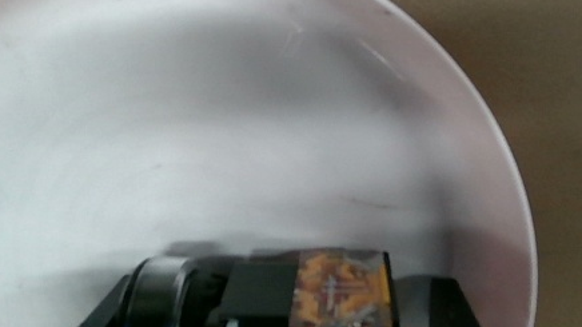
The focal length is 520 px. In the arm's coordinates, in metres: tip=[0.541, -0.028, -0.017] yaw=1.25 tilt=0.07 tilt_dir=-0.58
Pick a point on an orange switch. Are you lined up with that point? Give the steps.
Orange switch: at (333, 324)
Where the gripper would land: (294, 294)
Offset right in the image ~ 0.012 m
Offset up in the image ~ 0.021 m (measured in the arm's xy plane; from this camera angle, the point appears below the landing spot)
Image right, in the arm's axes = (cos(yaw), sin(yaw)) = (cos(1.25), sin(1.25)) = (0.315, 0.949)
Image up, in the arm's axes = (-sin(yaw), cos(yaw)) = (-0.949, 0.315)
Move = offset right * image right + offset up * image up = 0.012 * (0.315, 0.949) + 0.021 * (-0.949, 0.315) = (-0.016, 0.018) m
Target = tip + move = (0.541, -0.028) + (-0.016, 0.018) = (0.525, -0.010) m
Distance to move = sqrt((-0.016)**2 + 0.018**2) = 0.024 m
Lined up (within 0.02 m)? 0.024 >= 0.02, so no
